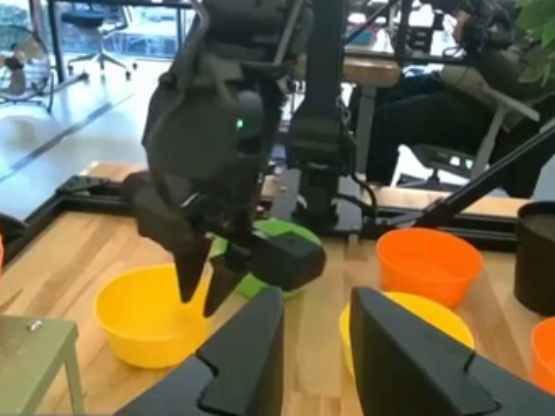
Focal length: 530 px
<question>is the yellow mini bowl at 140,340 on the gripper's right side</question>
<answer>No.</answer>
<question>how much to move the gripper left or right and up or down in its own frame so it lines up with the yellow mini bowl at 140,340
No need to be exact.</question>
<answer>13 cm left / 20 cm down.</answer>
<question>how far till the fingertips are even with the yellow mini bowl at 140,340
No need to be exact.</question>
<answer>Around 30 cm.</answer>
